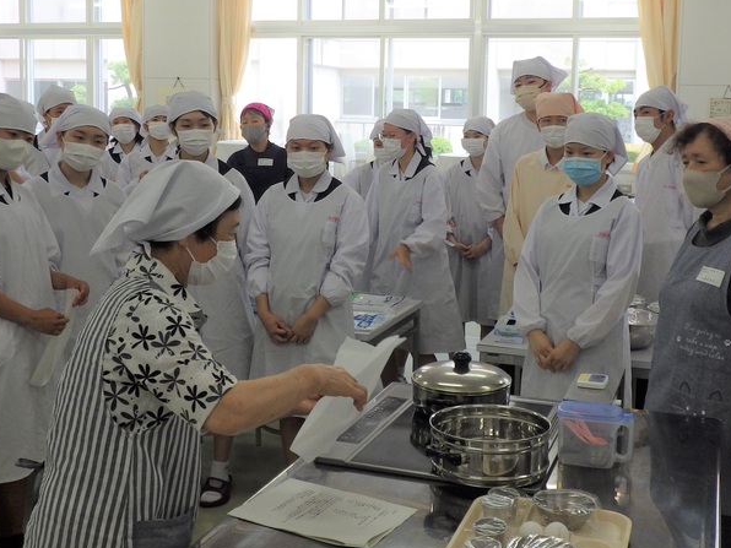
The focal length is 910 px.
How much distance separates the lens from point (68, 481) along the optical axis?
158 cm

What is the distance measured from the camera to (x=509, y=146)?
15.4 ft

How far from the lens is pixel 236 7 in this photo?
931 centimetres

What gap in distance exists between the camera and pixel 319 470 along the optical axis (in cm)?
182

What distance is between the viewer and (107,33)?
10031mm

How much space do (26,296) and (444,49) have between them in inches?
275

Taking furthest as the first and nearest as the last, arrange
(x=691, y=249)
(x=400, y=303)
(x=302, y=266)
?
(x=400, y=303) > (x=302, y=266) > (x=691, y=249)

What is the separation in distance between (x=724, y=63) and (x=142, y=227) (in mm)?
7325

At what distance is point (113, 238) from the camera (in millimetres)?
1648

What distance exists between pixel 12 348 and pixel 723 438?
207 centimetres

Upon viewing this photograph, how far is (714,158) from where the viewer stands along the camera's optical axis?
2.15 meters

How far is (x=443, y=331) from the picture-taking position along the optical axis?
4415mm

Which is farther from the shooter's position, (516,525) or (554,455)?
(554,455)

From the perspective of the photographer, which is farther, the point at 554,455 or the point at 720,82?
the point at 720,82

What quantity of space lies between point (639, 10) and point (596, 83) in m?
0.79

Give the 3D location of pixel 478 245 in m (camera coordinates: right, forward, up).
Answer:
(0.61, 4.91, 0.15)

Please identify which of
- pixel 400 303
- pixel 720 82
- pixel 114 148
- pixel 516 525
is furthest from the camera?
pixel 720 82

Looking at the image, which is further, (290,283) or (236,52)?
(236,52)

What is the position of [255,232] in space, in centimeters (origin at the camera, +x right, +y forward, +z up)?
(-42, 351, 16)

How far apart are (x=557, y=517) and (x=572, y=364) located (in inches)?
56.6

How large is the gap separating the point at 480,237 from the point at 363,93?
15.9ft

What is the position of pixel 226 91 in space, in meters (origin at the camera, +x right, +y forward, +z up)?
(-1.44, 9.42, 1.89)

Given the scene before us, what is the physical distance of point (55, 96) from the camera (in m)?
5.50
